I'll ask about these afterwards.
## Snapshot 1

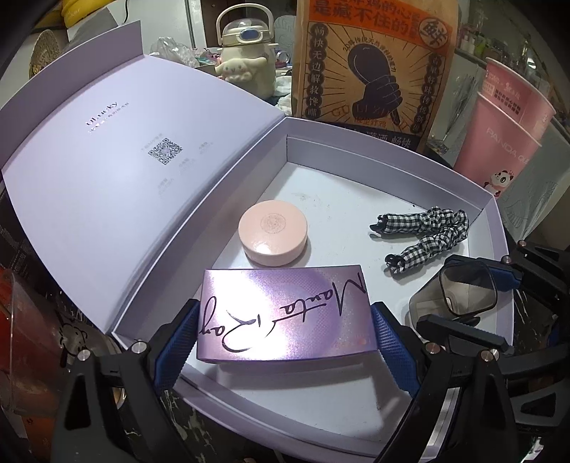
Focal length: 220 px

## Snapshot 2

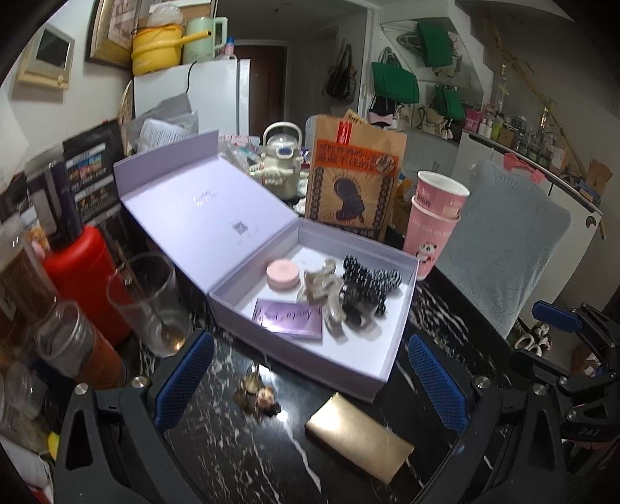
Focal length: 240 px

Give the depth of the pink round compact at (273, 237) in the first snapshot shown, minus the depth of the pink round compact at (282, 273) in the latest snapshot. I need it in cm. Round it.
-20 centimeters

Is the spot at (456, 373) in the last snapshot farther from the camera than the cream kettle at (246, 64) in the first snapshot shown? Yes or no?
No

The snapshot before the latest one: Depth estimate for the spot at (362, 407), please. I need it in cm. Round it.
Around 10 centimeters

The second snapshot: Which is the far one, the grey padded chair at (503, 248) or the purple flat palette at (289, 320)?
The grey padded chair

